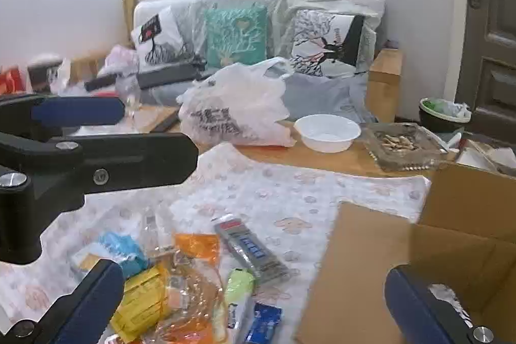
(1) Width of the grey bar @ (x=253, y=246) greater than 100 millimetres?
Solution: No.
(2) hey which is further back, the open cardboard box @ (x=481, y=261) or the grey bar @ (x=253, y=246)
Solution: I'd go with the grey bar.
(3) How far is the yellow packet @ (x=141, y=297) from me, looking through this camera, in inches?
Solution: Its depth is about 12.6 inches.
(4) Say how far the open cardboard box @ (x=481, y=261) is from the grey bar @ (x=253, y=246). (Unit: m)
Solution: It's about 0.277 metres.
